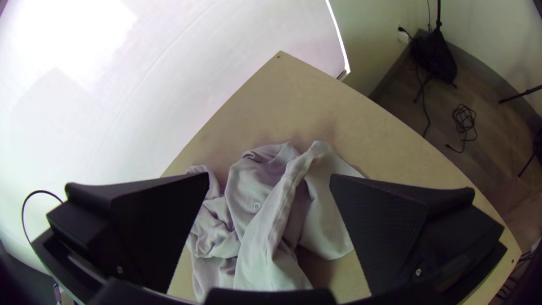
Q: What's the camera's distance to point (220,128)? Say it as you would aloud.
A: Four hundred seventy-one millimetres
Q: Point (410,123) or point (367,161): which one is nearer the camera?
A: Point (367,161)
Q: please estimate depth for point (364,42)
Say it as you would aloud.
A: Seven hundred seventy-eight millimetres
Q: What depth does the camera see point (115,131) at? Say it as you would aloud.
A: Three hundred ninety-eight millimetres
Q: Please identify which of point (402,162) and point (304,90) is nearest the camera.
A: Point (402,162)
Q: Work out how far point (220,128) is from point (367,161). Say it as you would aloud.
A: Three hundred forty-three millimetres
